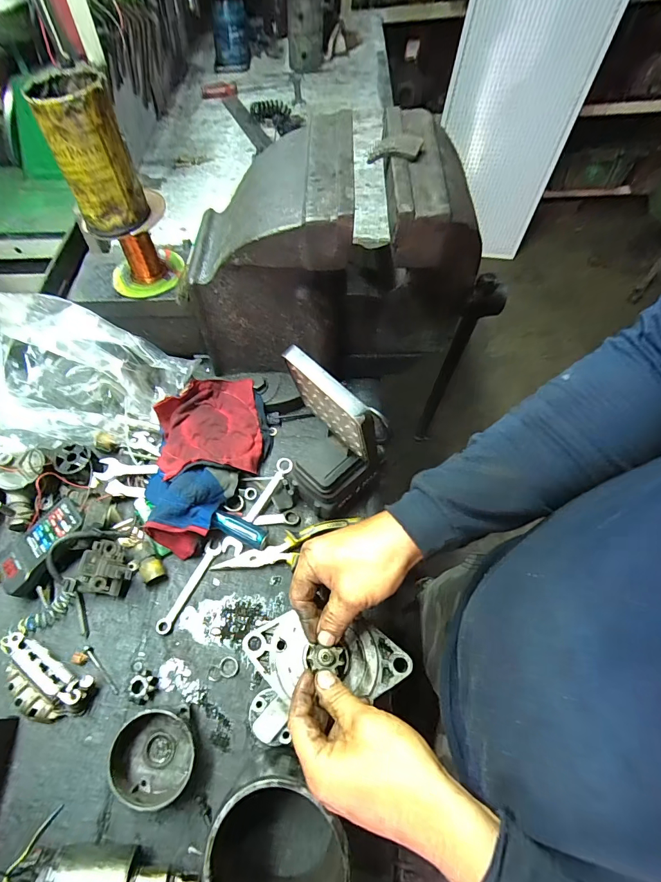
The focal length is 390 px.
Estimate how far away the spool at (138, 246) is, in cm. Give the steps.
Edge pixels: (156, 191), (138, 300)
Physical size parallel to the image plane ≈ 14.0 cm
Size in the image = √((156 - 138)² + (300 - 191)²) = 110 px
Depth = focal length × physical size / size in the image = 390 × 14.0 / 110 = 49.6 cm
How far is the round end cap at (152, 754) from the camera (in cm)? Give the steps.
Edge pixels: (152, 708), (152, 812)
Physical size parallel to the image plane ≈ 10.4 cm
Size in the image = 812 - 708 = 104 px
Depth = focal length × physical size / size in the image = 390 × 10.4 / 104 = 39.0 cm
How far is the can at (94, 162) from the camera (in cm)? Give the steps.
Edge pixels: (56, 68), (124, 236)
Physical size parallel to the image plane ≈ 18.8 cm
Size in the image = √((124 - 56)² + (236 - 68)²) = 181 px
Depth = focal length × physical size / size in the image = 390 × 18.8 / 181 = 40.5 cm
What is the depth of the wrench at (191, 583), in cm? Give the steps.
Edge pixels: (218, 541), (159, 635)
Physical size parallel to the image plane ≈ 13.8 cm
Size in the image = √((218 - 159)² + (635 - 541)²) = 111 px
Depth = focal length × physical size / size in the image = 390 × 13.8 / 111 = 48.5 cm
